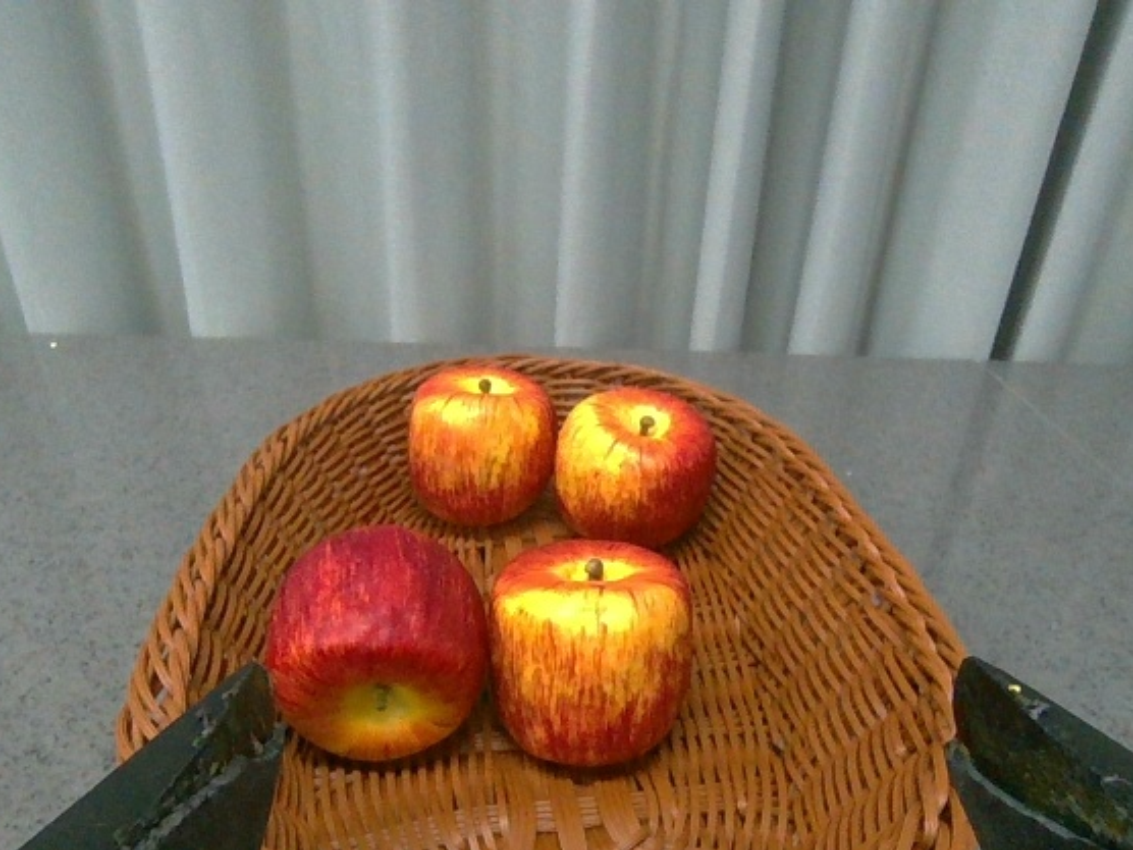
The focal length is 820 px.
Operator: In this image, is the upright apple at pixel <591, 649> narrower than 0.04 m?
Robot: nope
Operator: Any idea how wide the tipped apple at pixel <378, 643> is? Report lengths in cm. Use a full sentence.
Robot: The real width of the tipped apple at pixel <378, 643> is roughly 7 cm.
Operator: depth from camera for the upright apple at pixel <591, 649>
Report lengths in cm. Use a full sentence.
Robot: Seen from the camera, the upright apple at pixel <591, 649> lies at a depth of 24 cm.
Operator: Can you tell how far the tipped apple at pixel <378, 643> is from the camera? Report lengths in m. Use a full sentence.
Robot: The tipped apple at pixel <378, 643> lies at roughly 0.23 m from the camera.
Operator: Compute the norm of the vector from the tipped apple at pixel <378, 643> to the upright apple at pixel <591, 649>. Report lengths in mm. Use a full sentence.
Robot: Taking depth into account, the tipped apple at pixel <378, 643> and the upright apple at pixel <591, 649> are 61 mm apart.
